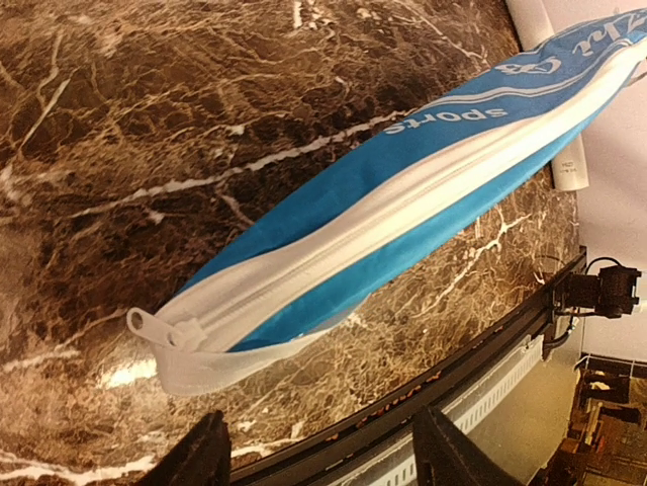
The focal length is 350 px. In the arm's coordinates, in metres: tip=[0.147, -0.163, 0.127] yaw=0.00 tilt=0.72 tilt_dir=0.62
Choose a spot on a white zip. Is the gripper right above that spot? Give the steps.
White zip: at (239, 298)
Where the gripper would land: (202, 336)
Gap right in the picture ≈ -0.006 m (measured parallel to the ground, though from here the point appears right of the landing spot)
Gap up in the picture ≈ 0.034 m
Picture right, in the arm's axes = (cos(yaw), sin(yaw)) = (cos(0.00), sin(0.00)) = (1.000, 0.000)
Picture up, in the arm's axes = (-sin(yaw), cos(yaw)) = (0.000, 1.000)
Move = gap right * picture right + gap up * picture up = -0.006 * (1.000, 0.000) + 0.034 * (0.000, 1.000) = (-0.006, 0.034) m
New position = tip + move = (0.147, -0.163) + (-0.006, 0.034) = (0.141, -0.129) m
Distance to move = sqrt((-0.006)^2 + 0.034^2) = 0.035 m
Lined up (within 0.02 m)? 0.035 >= 0.02, so no
